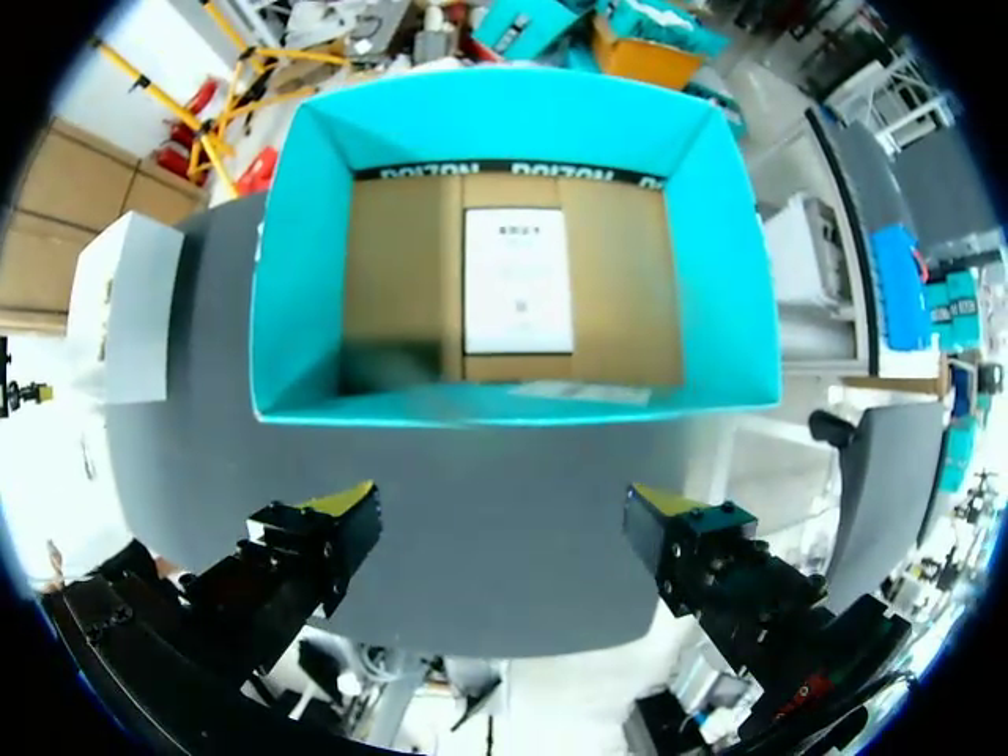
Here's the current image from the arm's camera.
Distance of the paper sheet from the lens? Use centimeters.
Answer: 34.7
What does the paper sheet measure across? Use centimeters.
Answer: 11.3
